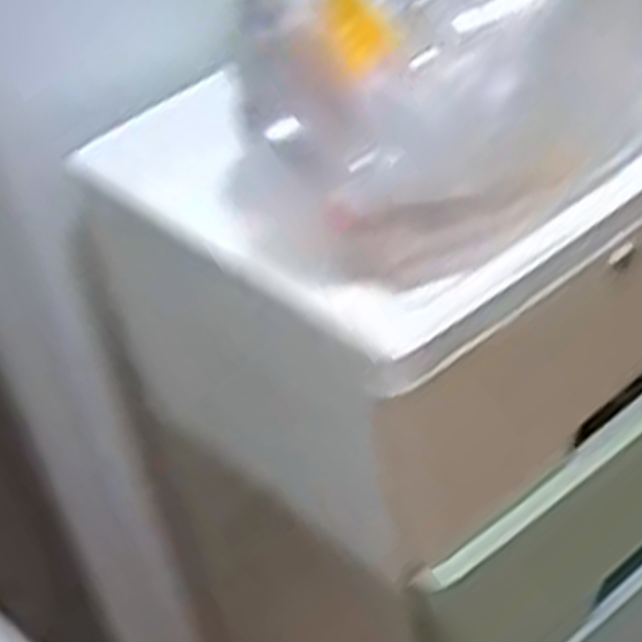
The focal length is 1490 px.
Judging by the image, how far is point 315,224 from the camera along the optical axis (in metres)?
0.882

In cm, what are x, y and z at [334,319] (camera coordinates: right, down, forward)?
(0.8, 0.0, 89.7)

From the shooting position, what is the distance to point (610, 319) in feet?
3.146

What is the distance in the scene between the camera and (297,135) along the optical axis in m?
0.904

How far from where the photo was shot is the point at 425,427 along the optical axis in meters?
0.873

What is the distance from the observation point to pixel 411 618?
3.162 feet

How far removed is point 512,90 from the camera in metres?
0.846

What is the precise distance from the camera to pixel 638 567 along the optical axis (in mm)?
1109

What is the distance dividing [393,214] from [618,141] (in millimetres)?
155

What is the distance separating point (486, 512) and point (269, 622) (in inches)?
19.18

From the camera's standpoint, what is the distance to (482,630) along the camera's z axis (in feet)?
3.240

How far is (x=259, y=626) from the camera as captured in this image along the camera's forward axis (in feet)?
4.576

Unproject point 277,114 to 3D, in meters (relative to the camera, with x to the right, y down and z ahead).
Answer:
(-0.025, -0.121, 0.904)

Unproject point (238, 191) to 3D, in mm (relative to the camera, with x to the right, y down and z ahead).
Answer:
(-49, -78, 935)
